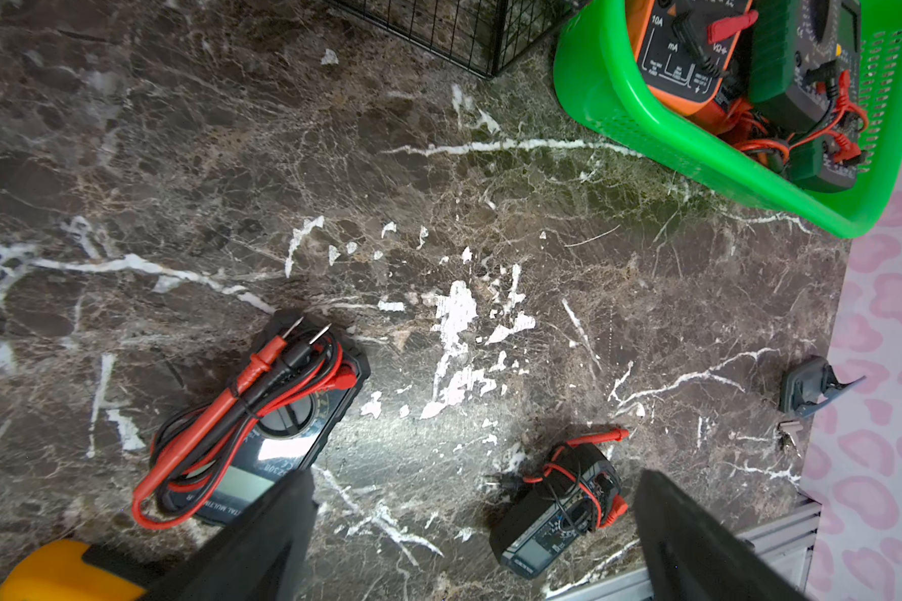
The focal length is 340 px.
Which way, and how far, should the hand shift sideways to be centered on the dark multimeter at x=281, y=446, in centimeters? Answer: 11.3 cm to the left.
From the wrist camera, does the orange multimeter at x=682, y=29 show up left or right of the gripper? Answer: Right.
how far do my fingers have to go to hit the green basket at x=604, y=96, each way
(in centimeters) Answer: 8.6 cm to the right, 9.7 cm up, 19.2 cm forward.
After going 6.1 cm forward, am I still short of the dark multimeter at x=281, y=446? Answer yes or no. Answer: Yes.
